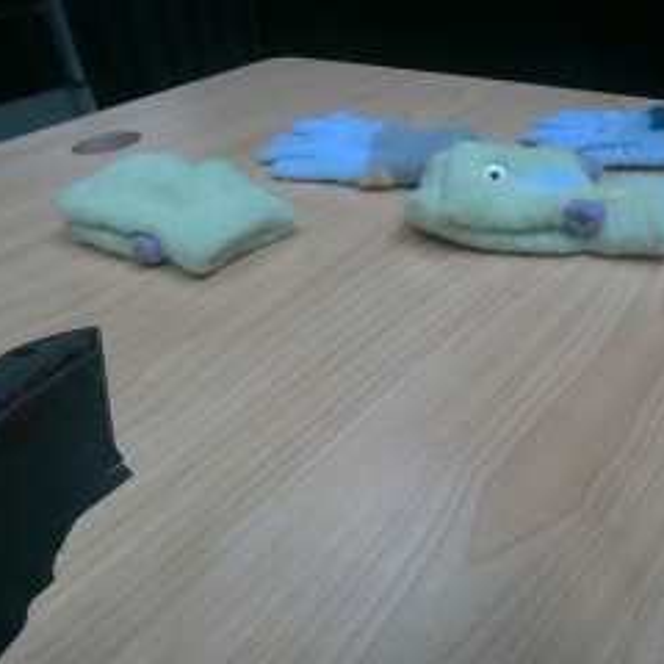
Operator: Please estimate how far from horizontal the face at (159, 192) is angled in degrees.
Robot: 11
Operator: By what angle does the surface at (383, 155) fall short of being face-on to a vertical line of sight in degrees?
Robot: 8
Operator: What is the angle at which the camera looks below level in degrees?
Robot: 36
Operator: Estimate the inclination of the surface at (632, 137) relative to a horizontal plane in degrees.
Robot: 3
